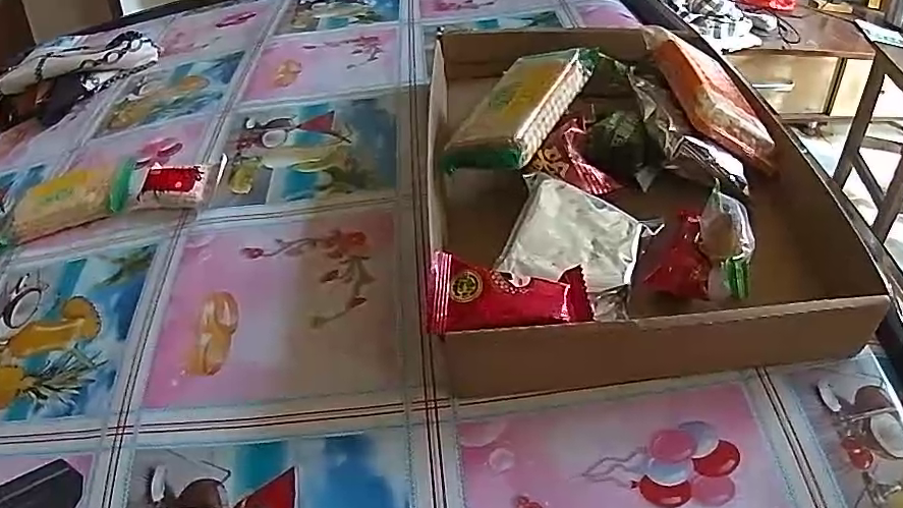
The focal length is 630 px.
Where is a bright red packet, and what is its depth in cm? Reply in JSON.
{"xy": [466, 298], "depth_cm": 24.5}
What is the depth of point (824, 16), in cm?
177.3
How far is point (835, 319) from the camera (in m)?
0.254
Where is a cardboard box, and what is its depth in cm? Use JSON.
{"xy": [472, 206], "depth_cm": 34.7}
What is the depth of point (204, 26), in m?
0.579
